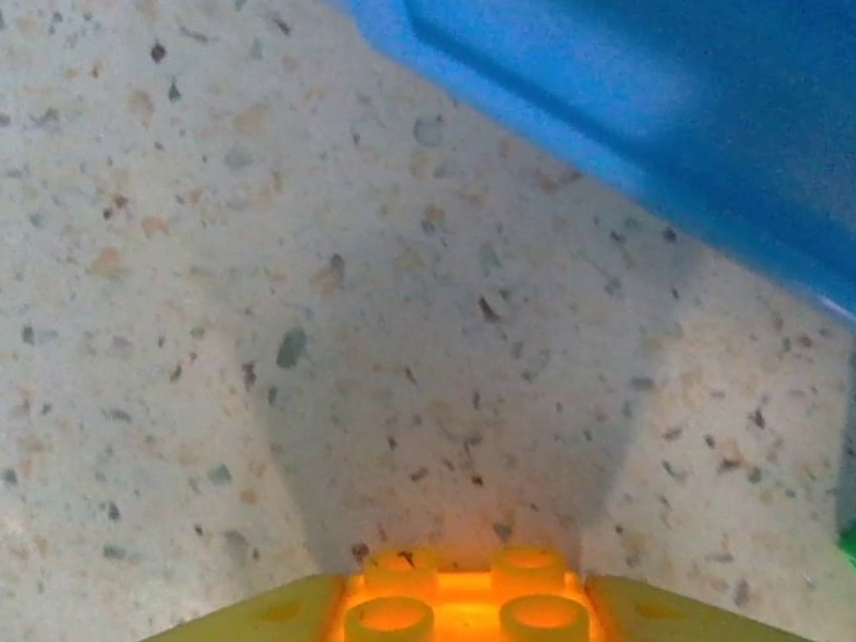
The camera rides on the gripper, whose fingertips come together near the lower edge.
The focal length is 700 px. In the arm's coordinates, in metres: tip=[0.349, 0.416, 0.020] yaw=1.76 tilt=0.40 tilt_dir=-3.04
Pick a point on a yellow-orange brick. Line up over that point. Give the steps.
Yellow-orange brick: at (464, 632)
Going straight down, the gripper lands at: (467, 614)
Offset right in the image ≈ -0.001 m
Offset up in the image ≈ 0.005 m (measured in the arm's xy plane; from this camera angle, the point appears below the landing spot)
Image right, in the arm's axes = (cos(yaw), sin(yaw)) = (cos(1.76), sin(1.76)) = (-0.188, 0.982)
Image up, in the arm's axes = (-sin(yaw), cos(yaw)) = (-0.982, -0.188)
Move = offset right × image right + offset up × image up = -0.001 × (-0.188, 0.982) + 0.005 × (-0.982, -0.188) = (-0.005, -0.002) m
Target = tip + move = (0.349, 0.416) + (-0.005, -0.002) = (0.344, 0.414) m
Length of the move = √((-0.005)² + (-0.002)²) = 0.005 m
Already lined up (within 0.02 m)? 0.005 < 0.02, so yes
